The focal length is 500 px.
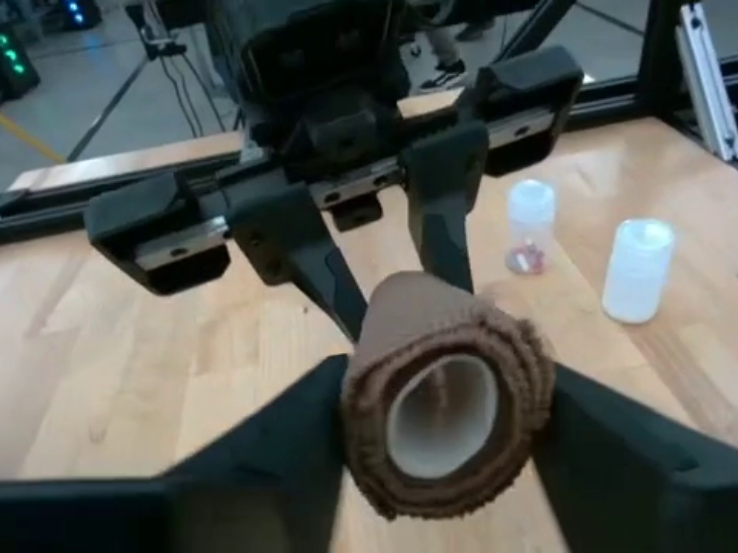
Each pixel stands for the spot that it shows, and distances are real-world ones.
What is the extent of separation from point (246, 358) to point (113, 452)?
3.75 inches

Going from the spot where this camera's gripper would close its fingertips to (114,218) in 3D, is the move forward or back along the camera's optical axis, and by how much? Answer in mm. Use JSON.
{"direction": "forward", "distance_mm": 56}

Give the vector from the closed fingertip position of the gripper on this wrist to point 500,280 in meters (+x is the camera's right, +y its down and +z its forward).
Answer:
(0.083, -0.017, 0.256)

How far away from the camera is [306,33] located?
15.3cm

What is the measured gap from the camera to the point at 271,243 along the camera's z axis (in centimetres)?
17.2

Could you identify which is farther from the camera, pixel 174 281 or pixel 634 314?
pixel 634 314

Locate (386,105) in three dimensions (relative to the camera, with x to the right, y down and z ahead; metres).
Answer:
(0.007, -0.063, 0.183)

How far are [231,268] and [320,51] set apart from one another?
29.3 cm

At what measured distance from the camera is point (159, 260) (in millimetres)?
184

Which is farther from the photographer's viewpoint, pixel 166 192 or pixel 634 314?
pixel 634 314

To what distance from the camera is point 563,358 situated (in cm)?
30.0

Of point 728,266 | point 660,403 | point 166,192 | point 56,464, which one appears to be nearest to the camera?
point 166,192

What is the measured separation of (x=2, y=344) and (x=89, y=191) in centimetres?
21.5

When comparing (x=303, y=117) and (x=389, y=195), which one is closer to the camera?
(x=303, y=117)

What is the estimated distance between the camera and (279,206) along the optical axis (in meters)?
0.165

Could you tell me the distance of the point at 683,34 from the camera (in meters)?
0.466

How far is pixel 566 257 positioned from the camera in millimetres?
373

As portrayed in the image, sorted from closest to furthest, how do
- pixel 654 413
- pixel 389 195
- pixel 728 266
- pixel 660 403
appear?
1. pixel 654 413
2. pixel 660 403
3. pixel 728 266
4. pixel 389 195

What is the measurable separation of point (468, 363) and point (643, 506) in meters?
0.031

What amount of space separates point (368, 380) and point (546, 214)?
0.990 ft

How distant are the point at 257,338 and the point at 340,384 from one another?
0.915ft

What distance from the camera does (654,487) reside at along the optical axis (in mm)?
59

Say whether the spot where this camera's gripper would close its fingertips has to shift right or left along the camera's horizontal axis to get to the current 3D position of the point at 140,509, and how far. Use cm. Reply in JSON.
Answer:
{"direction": "left", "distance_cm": 3.0}

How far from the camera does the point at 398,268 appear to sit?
0.394 meters

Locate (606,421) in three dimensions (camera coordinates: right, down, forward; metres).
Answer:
(0.034, 0.021, 0.070)

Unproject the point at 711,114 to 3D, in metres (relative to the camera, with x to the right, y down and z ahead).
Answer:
(0.323, -0.153, 0.455)

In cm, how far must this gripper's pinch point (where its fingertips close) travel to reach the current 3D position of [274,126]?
11.2
